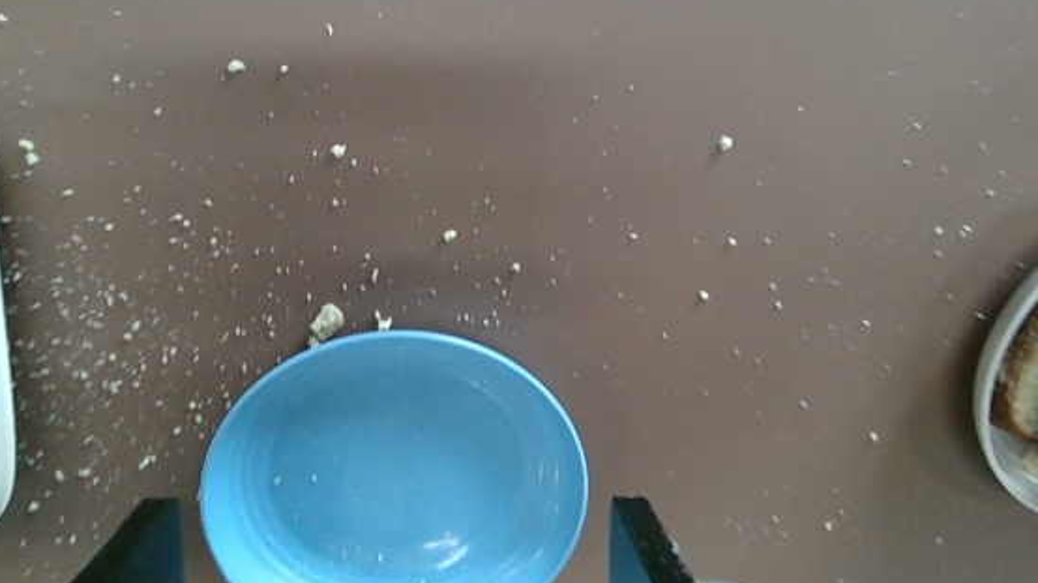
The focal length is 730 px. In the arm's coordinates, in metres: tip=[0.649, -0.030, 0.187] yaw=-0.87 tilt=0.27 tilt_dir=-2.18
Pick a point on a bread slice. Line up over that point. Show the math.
Bread slice: at (1010, 375)
Spot straight below the gripper: (392, 229)
Error right in the image ≈ 0.320 m
Error up in the image ≈ -0.088 m
Image right, in the arm's axes = (cos(yaw), sin(yaw)) = (cos(-0.87), sin(-0.87)) = (0.645, -0.764)
Image up, in the arm's axes = (-sin(yaw), cos(yaw)) = (0.764, 0.645)
Move = error right * image right + error up * image up = 0.320 * (0.645, -0.764) + (-0.088) * (0.764, 0.645) = (0.139, -0.301) m
New position = tip + move = (0.649, -0.030) + (0.139, -0.301) = (0.788, -0.331) m
Length of the move = sqrt(0.139^2 + (-0.301)^2) = 0.332 m
Lined up before moving (within 0.02 m)? 0.332 >= 0.02, so no
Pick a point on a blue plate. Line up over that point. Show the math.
Blue plate: at (394, 484)
Spot straight below the gripper: (392, 229)
Error right in the image ≈ -0.005 m
Error up in the image ≈ -0.142 m
Image right, in the arm's axes = (cos(yaw), sin(yaw)) = (cos(-0.87), sin(-0.87)) = (0.645, -0.764)
Image up, in the arm's axes = (-sin(yaw), cos(yaw)) = (0.764, 0.645)
Move = error right * image right + error up * image up = -0.005 * (0.645, -0.764) + (-0.142) * (0.764, 0.645) = (-0.112, -0.088) m
New position = tip + move = (0.649, -0.030) + (-0.112, -0.088) = (0.537, -0.118) m
Length of the move = sqrt((-0.112)^2 + (-0.088)^2) = 0.142 m
Lined up before moving (within 0.02 m)? 0.142 >= 0.02, so no
